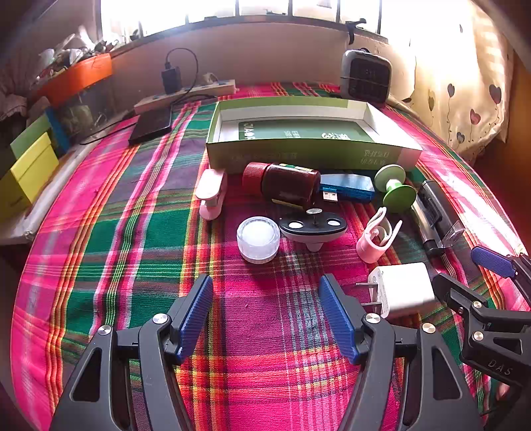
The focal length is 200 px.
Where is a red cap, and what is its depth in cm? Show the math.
Location: (253, 172)
Endpoints: (249, 193), (258, 162)
Apparent size = √((258 - 249)² + (193 - 162)²) = 32 px
True size ≈ 2.5 cm
Depth = focal length × true size / apparent size = 200 × 2.5 / 32 = 15.6 cm
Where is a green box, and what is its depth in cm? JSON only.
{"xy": [310, 132], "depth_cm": 24.6}
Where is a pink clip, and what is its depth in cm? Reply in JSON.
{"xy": [378, 226], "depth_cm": 13.1}
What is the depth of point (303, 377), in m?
0.09
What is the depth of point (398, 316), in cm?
9.3
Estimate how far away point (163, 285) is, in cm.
12.0
